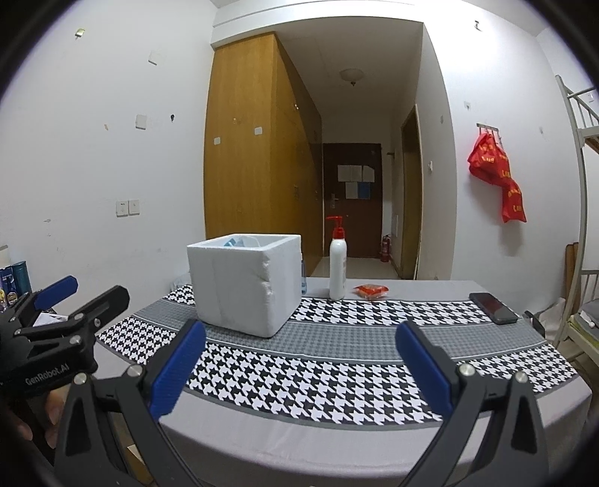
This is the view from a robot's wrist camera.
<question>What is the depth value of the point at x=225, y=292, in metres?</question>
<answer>Estimated at 0.39 metres.</answer>
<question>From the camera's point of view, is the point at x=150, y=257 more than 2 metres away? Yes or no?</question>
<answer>No.</answer>
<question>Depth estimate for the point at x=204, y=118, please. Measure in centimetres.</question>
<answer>It's 152 centimetres away.</answer>
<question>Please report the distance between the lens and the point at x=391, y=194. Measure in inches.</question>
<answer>The point at x=391, y=194 sits about 142 inches away.</answer>
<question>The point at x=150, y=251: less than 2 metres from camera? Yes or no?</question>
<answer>Yes.</answer>
